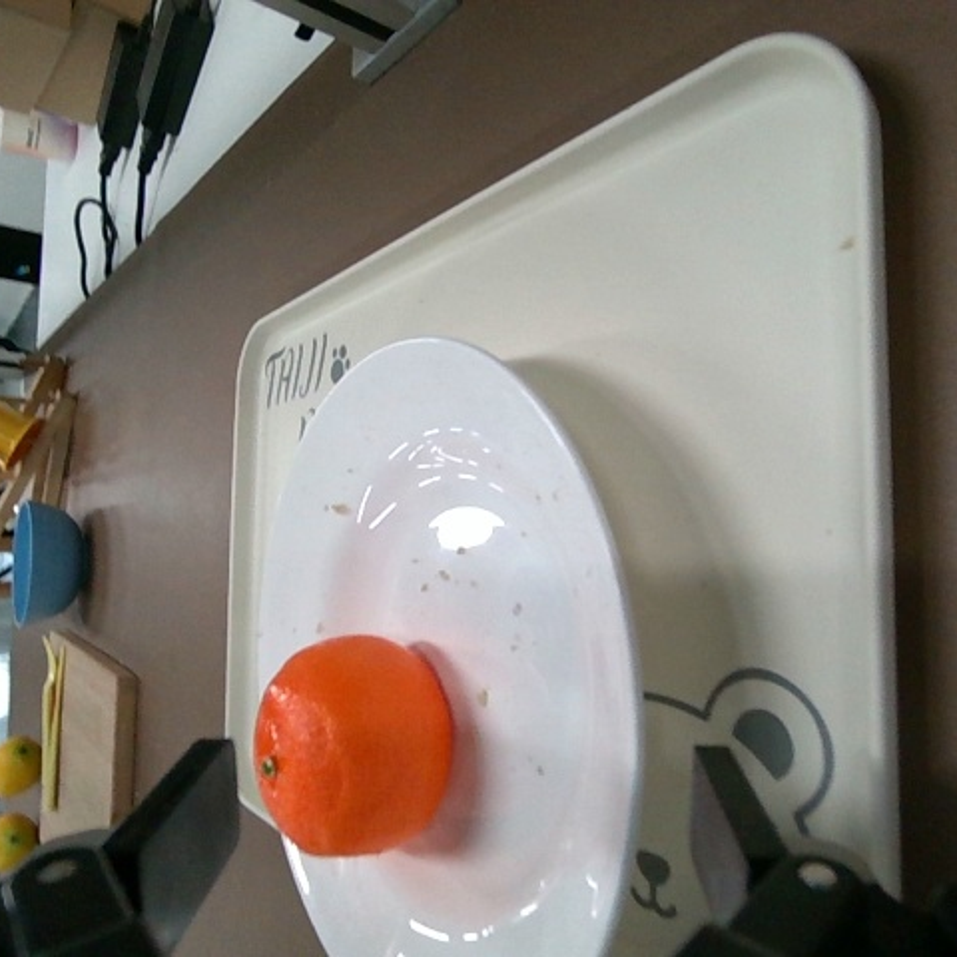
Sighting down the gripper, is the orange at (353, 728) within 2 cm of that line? No
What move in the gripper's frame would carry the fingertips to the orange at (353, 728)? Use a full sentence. It's 4.2 cm to the left, 2.9 cm down and 8.0 cm forward.
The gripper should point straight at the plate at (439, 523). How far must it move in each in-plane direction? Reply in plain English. 2.0 cm to the left and 2.7 cm up, then it's aligned.
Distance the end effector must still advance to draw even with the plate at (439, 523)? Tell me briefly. 14.2 cm more.
